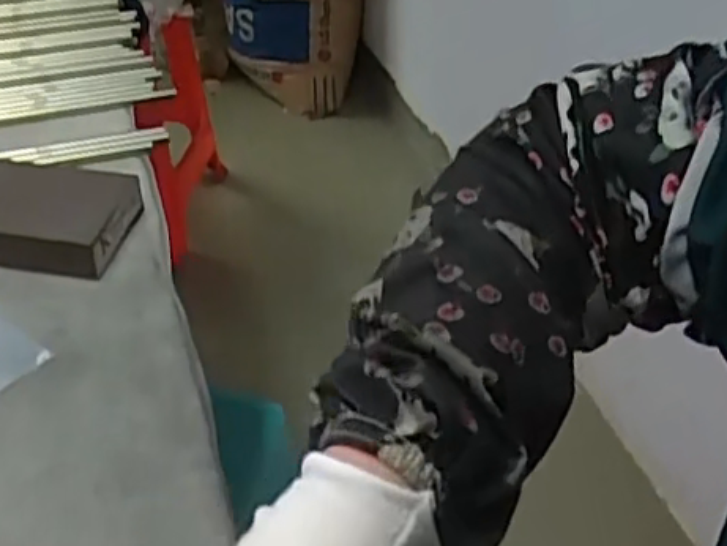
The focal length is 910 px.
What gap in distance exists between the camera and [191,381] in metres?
0.42

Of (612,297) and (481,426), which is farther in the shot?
(612,297)

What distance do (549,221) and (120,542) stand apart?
0.671ft

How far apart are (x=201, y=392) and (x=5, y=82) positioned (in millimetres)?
351

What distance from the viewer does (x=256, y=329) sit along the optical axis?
5.883 feet

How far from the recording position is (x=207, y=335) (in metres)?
1.76

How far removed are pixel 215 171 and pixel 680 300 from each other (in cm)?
183.2

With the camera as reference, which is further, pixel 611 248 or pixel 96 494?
pixel 96 494

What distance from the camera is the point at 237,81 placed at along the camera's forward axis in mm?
2487

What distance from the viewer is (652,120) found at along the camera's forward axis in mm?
300

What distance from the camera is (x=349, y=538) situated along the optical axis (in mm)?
240

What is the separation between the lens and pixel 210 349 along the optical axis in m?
1.76

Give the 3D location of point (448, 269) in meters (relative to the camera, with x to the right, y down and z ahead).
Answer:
(0.028, -0.001, 0.297)

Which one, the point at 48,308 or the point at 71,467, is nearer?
the point at 71,467

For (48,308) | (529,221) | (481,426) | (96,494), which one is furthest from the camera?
(48,308)

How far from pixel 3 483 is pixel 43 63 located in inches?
15.74

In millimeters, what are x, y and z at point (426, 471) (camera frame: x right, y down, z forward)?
(18, 56, 256)

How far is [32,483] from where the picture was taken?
0.37 m

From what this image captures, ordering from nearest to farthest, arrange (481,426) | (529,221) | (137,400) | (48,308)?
(481,426), (529,221), (137,400), (48,308)

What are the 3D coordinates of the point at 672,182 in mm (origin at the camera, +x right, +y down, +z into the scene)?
(98, -29, 290)

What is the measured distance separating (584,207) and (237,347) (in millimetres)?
1511

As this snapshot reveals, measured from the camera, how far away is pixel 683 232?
0.950ft

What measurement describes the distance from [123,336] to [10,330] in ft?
0.18
